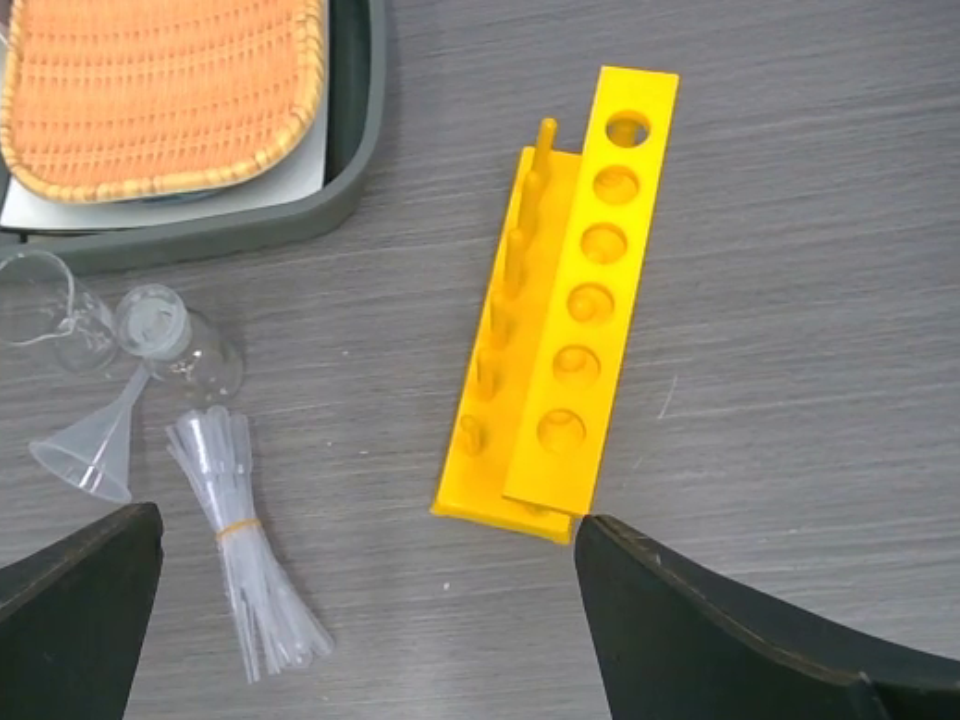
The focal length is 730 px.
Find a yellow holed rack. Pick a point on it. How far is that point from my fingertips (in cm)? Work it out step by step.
Where the fingertips would meet: at (364, 531), depth ~ 14.9 cm
Yellow holed rack: at (550, 343), depth ~ 33.8 cm
Forward = object depth - fingertip depth = 33.8 - 14.9 = 18.9 cm
Right of the fingertips ~ 8.3 cm
Down from the fingertips ~ -6.5 cm
Total distance = sqrt(forward**2 + right**2 + down**2) = sqrt(18.9**2 + 8.3**2 + (-6.5)**2) = 21.6 cm
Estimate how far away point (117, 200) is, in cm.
44.2
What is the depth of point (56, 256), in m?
0.425
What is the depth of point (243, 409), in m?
0.447
